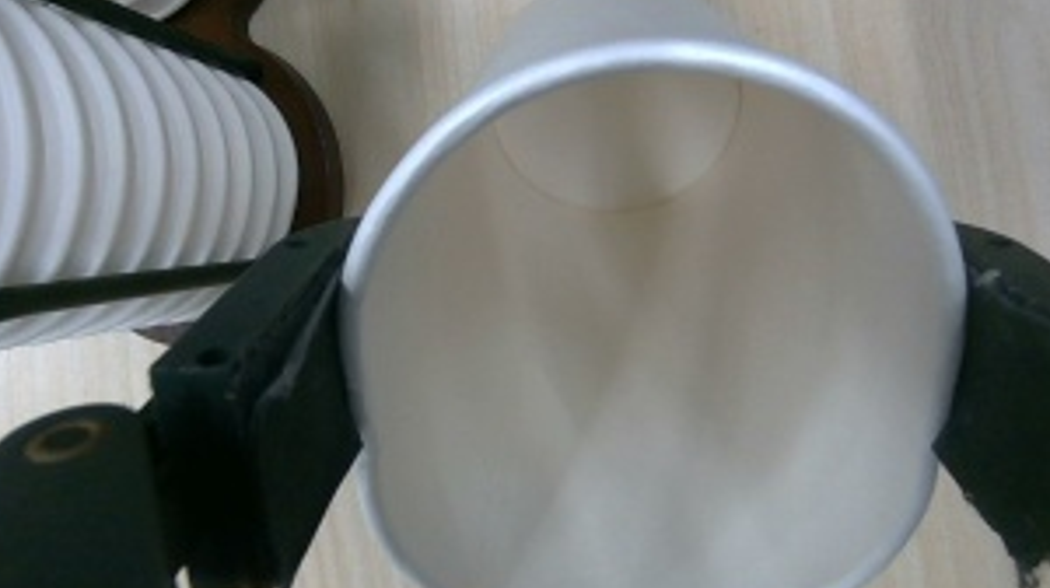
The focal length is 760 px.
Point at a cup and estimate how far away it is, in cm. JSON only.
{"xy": [652, 281], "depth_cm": 17.9}
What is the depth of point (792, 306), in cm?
13.6
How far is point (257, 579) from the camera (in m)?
0.07
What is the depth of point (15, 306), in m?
0.15
